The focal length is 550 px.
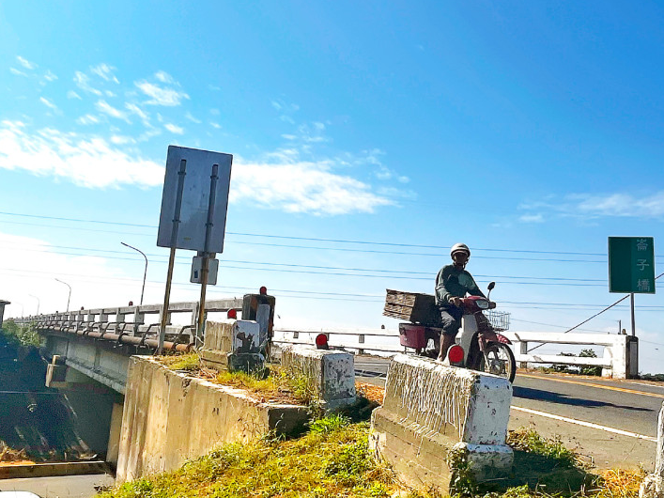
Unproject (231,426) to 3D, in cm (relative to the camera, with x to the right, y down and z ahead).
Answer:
(-108, 191, 587)

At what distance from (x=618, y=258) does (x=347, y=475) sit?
13.0 metres

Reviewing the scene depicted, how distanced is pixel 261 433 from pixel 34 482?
1502 centimetres

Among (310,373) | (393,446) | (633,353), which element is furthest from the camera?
(633,353)

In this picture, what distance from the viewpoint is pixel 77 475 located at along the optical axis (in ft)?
57.4

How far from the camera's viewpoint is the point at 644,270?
47.0 feet

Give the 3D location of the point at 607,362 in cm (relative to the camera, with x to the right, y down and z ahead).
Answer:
(690, 284, 1377)

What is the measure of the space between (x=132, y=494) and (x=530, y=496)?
10.5 ft

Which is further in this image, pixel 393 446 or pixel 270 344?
pixel 270 344

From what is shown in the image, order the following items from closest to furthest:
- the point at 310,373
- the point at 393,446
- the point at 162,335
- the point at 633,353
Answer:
the point at 393,446
the point at 310,373
the point at 162,335
the point at 633,353

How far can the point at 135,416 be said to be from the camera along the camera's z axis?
9325 mm

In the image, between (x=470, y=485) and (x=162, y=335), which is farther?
(x=162, y=335)

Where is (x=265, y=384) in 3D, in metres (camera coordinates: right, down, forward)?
(-0.77, 1.58, 6.34)

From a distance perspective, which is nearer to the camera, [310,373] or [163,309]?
[310,373]

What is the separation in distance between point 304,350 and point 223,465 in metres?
1.78

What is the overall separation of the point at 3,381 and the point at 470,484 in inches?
1233

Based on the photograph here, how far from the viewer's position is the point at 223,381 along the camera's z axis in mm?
7036

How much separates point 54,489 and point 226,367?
412 inches

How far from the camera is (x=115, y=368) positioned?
18.5 meters

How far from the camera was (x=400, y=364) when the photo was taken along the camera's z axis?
14.2 ft

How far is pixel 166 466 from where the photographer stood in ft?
24.0

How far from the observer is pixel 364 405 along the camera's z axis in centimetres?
554

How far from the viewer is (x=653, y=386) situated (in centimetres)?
1093
